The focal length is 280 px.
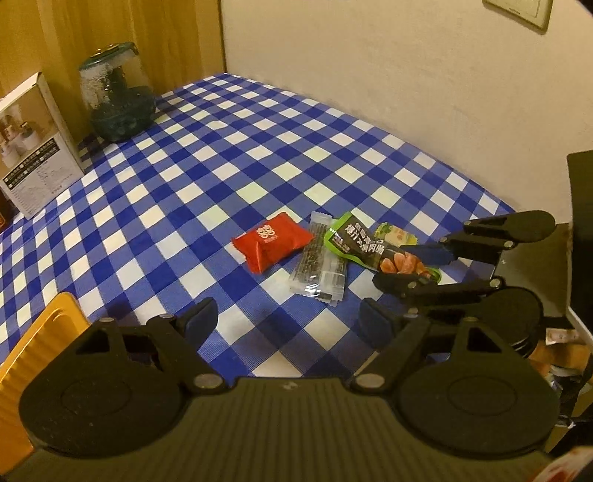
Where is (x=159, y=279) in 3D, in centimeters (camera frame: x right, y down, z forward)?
(-12.5, 4.3, 24.6)

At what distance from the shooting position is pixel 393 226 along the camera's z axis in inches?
10.56

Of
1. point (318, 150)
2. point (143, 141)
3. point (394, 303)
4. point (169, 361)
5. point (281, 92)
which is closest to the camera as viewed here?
point (169, 361)

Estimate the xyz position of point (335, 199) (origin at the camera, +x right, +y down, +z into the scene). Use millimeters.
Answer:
(53, -40, 309)

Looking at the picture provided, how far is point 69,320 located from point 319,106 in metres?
0.462

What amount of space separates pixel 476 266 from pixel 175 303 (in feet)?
1.008

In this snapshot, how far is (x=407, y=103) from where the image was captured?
346mm

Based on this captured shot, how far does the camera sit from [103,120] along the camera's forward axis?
357 mm

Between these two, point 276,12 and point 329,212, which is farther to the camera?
point 276,12

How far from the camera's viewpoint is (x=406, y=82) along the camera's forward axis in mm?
325

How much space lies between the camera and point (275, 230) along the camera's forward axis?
24.8 cm

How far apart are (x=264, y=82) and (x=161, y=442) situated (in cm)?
61.1

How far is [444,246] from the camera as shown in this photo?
0.197m

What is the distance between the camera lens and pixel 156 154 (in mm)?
373

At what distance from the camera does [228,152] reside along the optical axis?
366 mm

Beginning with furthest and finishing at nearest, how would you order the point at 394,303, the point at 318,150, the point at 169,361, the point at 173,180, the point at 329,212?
the point at 318,150, the point at 173,180, the point at 329,212, the point at 394,303, the point at 169,361

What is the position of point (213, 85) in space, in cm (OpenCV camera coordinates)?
(-16.5, -32.6, 52.7)

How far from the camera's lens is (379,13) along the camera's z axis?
10.88 inches

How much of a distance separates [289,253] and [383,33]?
1.088 ft

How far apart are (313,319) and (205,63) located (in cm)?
60.3

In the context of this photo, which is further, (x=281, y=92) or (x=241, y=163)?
(x=281, y=92)

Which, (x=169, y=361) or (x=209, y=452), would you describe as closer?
(x=209, y=452)

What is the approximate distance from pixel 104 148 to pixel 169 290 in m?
0.338
